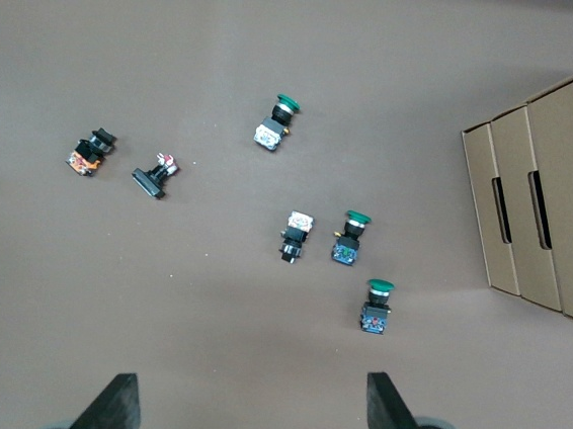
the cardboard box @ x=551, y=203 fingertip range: 398 millimetres
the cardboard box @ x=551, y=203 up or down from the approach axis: up
